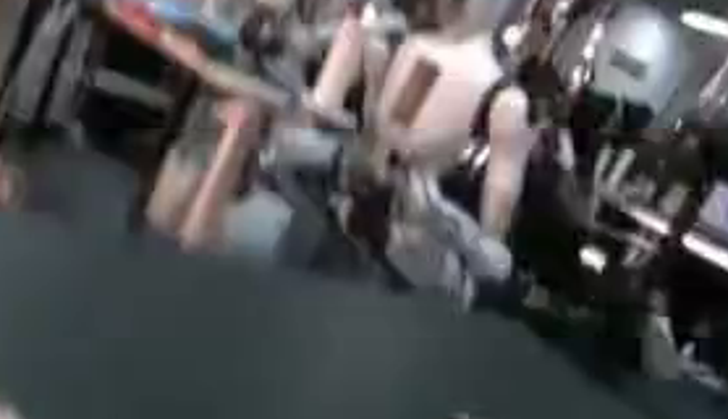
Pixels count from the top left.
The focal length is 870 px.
Seen from the camera, the spot at pixel <69, 153> lies at a depth of 3.69 metres.
The spot at pixel <475, 103> appears at a camera distance of 2.09 metres.
Straight-line distance, the spot at pixel <263, 56> to the spot at pixel <485, 61>: 1.02 metres.
Along the camera's viewing axis, the spot at pixel <485, 61> is 2.15 metres out.
The distance from the spot at pixel <69, 153> to the spot at pixel <82, 87> is 0.59 metres.
The spot at pixel <475, 103> and the spot at pixel <284, 37> sit about 1.03 metres from each other.
Subtracting the depth of the spot at pixel <263, 56> from that of the spot at pixel <82, 87> gives 1.22 metres.
The spot at pixel <284, 37> is at a depth of 2.91 metres.
